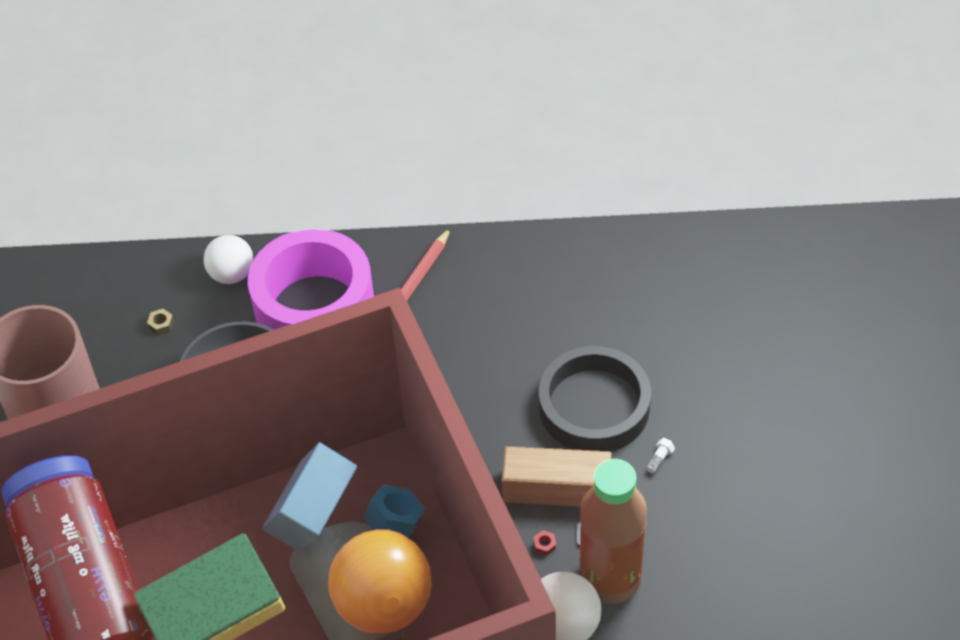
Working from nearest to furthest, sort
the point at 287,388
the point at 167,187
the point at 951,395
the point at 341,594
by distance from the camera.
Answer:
the point at 341,594 < the point at 287,388 < the point at 951,395 < the point at 167,187

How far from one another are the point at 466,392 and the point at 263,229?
1169mm

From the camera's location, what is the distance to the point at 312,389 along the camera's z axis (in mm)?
1427

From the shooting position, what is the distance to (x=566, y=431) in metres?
1.484

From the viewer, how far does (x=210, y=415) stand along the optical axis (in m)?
1.401

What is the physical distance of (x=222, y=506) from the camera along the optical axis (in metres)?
1.477

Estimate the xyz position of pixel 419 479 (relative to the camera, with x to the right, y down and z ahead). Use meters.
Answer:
(-0.049, 0.130, 1.486)

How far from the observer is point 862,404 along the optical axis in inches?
59.77

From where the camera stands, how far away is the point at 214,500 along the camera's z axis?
4.858 feet

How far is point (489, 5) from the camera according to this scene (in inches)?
114.88

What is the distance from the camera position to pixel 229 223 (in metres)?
2.661

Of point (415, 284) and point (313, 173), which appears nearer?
point (415, 284)

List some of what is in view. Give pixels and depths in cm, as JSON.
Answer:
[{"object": "nut", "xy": [543, 537], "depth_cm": 144.7}]

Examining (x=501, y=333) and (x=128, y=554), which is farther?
(x=501, y=333)

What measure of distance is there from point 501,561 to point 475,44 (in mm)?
1693

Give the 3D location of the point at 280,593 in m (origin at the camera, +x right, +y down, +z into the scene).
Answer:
(-0.156, 0.214, 1.427)

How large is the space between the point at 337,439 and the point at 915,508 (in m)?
0.470

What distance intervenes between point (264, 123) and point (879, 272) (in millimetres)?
1385
